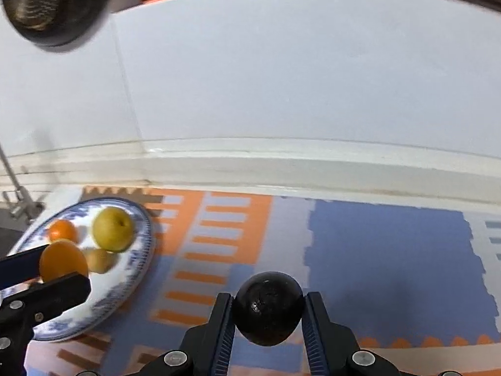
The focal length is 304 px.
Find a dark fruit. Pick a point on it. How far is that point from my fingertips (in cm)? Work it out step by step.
Where the fingertips would meet: pixel (270, 303), depth ≈ 12.9 cm
Dark fruit: pixel (268, 307), depth ≈ 10.8 cm
Forward = object depth - fingertip depth = 10.8 - 12.9 = -2.1 cm
Right of the fingertips ≈ -0.1 cm
Down from the fingertips ≈ -0.4 cm
Distance = sqrt(forward^2 + right^2 + down^2) = sqrt((-2.1)^2 + (-0.1)^2 + (-0.4)^2) = 2.1 cm
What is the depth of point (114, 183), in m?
0.421
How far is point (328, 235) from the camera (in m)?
0.311
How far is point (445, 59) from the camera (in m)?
0.251
